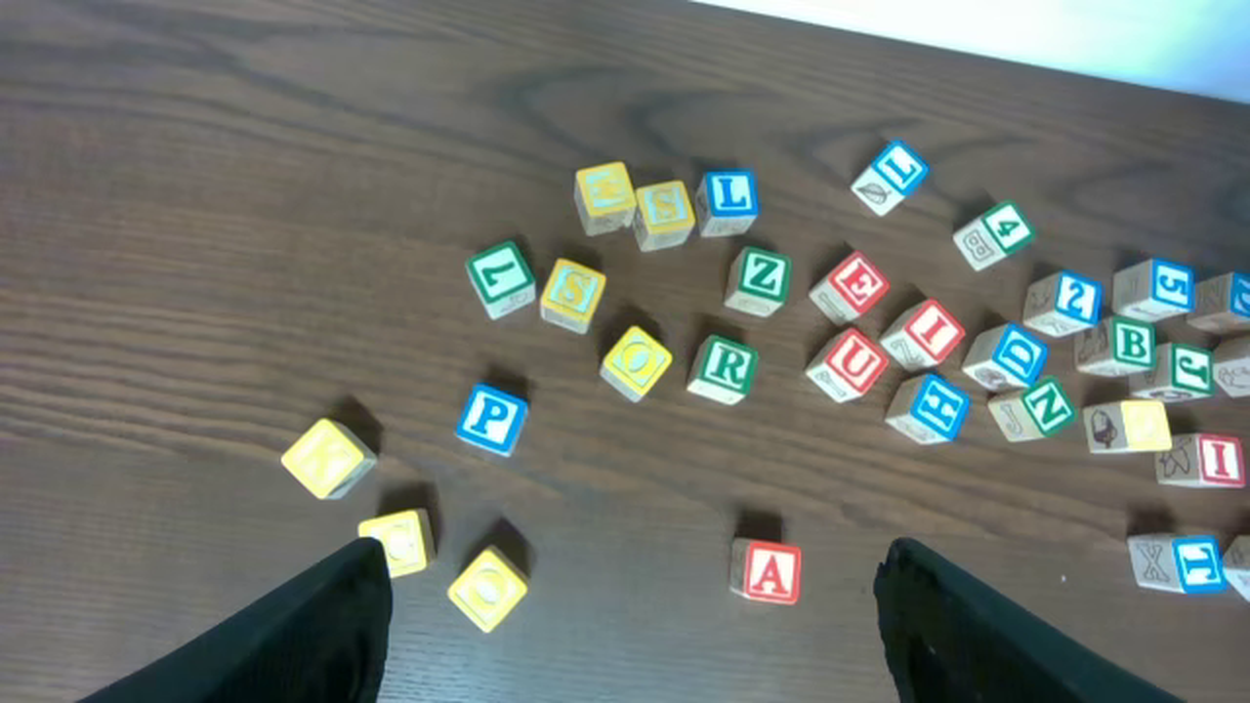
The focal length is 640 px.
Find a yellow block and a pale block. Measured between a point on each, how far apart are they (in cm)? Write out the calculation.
Yellow block: pixel (489, 588), depth ≈ 32.1 cm
Pale block: pixel (1153, 286), depth ≈ 40.9 cm
Difference in the image plane ≈ 44.4 cm
Depth difference = 40.9 - 32.1 = 8.8 cm
Total distance = √(difference in the image plane² + depth difference²) = √(44.4² + 8.8²) = 45.3 cm
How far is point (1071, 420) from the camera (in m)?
0.381
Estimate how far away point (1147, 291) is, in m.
0.410
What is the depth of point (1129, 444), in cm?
38.4
